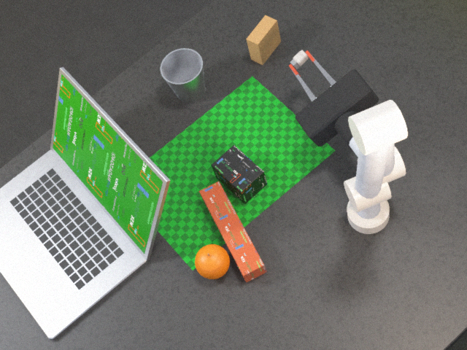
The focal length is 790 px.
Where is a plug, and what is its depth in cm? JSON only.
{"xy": [299, 59], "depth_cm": 152.6}
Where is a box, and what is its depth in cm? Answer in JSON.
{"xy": [263, 39], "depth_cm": 164.6}
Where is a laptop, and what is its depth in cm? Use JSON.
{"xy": [79, 214], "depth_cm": 159.1}
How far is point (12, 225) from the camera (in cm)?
160.4
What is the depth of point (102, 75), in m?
2.681
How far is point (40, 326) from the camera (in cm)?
149.2
